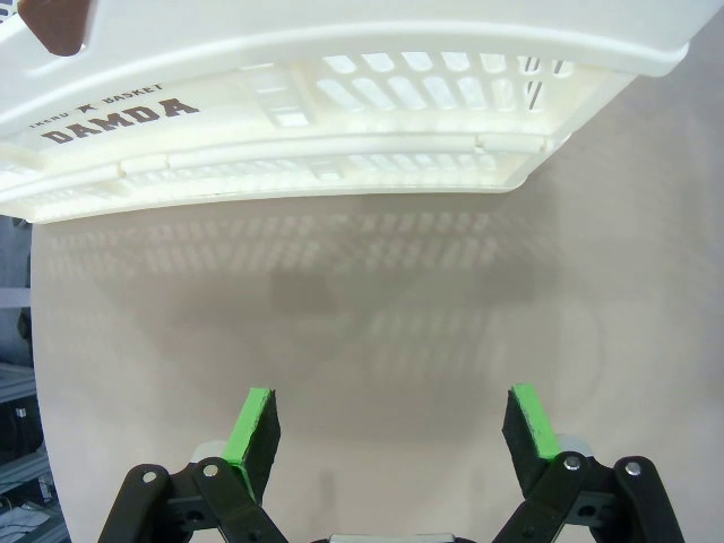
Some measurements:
Question: Okay, the point at (x=139, y=350) versus the point at (x=277, y=65): which one's closer to the camera?
Answer: That would be the point at (x=277, y=65).

Question: From where this photo was taken, how far away is the point at (x=214, y=316)?
Answer: 9.9 in, roughly.

Question: At what distance from the camera does the point at (x=439, y=457) appear?
Answer: It's 9.3 in away.

Question: distance camera the point at (x=352, y=505)
Answer: It's 9.5 in away.

Question: Could you estimate how far the point at (x=438, y=332) is from the camera?
Answer: 9.4 in or so.

Question: Could you work out the distance between the point at (x=139, y=350) and the point at (x=438, y=332)?
Answer: My estimate is 8.0 in.

Question: What is the depth value of the point at (x=322, y=451)?
Answer: Around 9.6 in.

Question: how far between the point at (x=322, y=451) and the point at (x=277, y=65)
Answer: ~8.7 in

